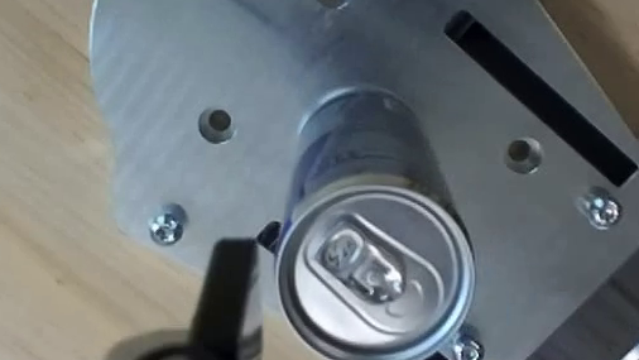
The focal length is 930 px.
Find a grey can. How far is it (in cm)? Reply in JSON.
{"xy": [379, 277], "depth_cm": 24.1}
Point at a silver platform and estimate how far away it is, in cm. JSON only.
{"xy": [198, 17], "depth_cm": 34.8}
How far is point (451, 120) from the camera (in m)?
0.360
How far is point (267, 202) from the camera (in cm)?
37.1
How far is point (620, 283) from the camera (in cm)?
37.8
